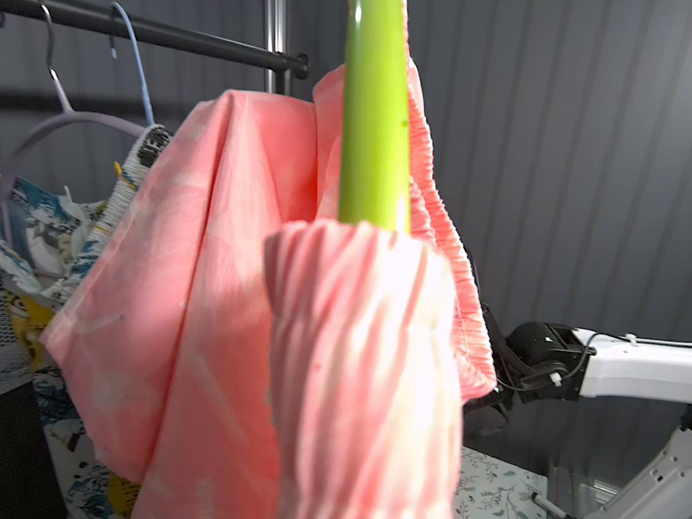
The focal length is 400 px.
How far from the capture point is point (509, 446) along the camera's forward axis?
86.5 cm

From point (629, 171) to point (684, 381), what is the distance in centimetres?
37.7

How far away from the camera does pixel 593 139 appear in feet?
2.20

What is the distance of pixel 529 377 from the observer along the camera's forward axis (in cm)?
40.2

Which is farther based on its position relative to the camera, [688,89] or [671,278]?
[671,278]

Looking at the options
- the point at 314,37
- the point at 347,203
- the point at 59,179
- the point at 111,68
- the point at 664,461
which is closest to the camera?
the point at 347,203

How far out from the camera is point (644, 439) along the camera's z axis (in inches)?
29.21

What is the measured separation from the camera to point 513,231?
0.76 meters

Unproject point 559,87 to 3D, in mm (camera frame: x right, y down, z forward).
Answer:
(360, -269, 678)

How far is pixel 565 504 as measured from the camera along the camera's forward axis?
73.9 centimetres

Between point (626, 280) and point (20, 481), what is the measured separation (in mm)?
1028

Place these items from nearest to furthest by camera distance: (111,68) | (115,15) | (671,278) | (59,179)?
(115,15), (59,179), (111,68), (671,278)

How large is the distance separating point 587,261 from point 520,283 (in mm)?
121

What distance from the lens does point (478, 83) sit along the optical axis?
2.404 feet

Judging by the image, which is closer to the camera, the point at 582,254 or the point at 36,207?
the point at 36,207

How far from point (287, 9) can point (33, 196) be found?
69.5 cm

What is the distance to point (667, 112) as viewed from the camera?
61.9 cm

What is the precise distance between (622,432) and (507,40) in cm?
73.0

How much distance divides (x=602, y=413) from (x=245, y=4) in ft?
3.40

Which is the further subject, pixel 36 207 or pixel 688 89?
pixel 688 89

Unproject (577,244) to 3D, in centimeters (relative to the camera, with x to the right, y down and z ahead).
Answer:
(42.4, -2.4, 71.6)

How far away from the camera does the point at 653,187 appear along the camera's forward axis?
0.65m

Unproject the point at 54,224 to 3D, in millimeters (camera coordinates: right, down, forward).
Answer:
(-247, -27, 347)
